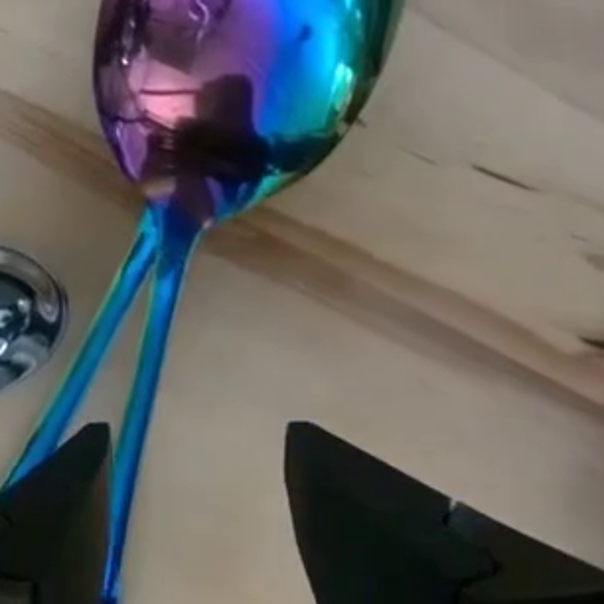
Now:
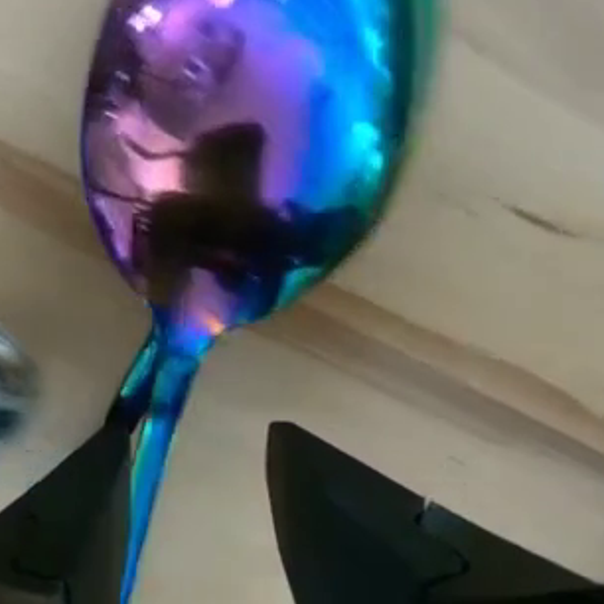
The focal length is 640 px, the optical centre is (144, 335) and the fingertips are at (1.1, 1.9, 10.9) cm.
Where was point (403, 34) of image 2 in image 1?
out of view
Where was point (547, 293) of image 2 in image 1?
[502, 236]
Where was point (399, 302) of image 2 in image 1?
[370, 243]
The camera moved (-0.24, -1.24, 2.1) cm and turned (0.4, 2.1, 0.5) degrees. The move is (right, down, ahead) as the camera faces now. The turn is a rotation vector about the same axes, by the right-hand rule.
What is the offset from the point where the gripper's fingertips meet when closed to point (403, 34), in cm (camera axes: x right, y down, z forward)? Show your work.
Match in image 1: out of view, so can't triangulate
Estimated depth ≈ 9.0 cm
Right of the camera = (x − centre x) × depth ÷ focal length = (403 − 144) × 9.0 ÷ 640 = 3.6 cm
Down from the camera = (y − centre y) × depth ÷ focal length = (34 − 335) × 9.0 ÷ 640 = -4.2 cm
Offset = (right, down, depth) − fingertips = (3.6, -4.2, 9.0) − (1.1, 1.9, 10.9) = (2.5, -6.1, -1.9) cm
Between the fingers? no
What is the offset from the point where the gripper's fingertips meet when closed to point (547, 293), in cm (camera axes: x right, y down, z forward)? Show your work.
Match in image 1: (502, 236)
Lens distortion: small
Corrected for the turn = (502, 236) rotated by (-0.4, -2.1, -0.5) degrees = (471, 239)
Shift in x = 471 − 547 = -76 px
Pixels from centre = 471 − 144 = 327 px
Depth = (focal length × move right − pixels from centre × move ahead) ÷ shift = (640 × (-0.24) − 327 × 2.1) ÷ (-76) = (-153.6 − 686.7) ÷ (-76) = -840.3 ÷ (-76) = 11.1 cm
Right of the camera = (x − centre x) × depth ÷ focal length = (547 − 144) × 11.1 ÷ 640 = 7.0 cm
Down from the camera = (y − centre y) × depth ÷ focal length = (293 − 335) × 11.1 ÷ 640 = -0.7 cm
Offset = (right, down, depth) − fingertips = (7.0, -0.7, 11.1) − (1.1, 1.9, 10.9) = (5.9, -2.6, 0.2) cm
Between the fingers? no
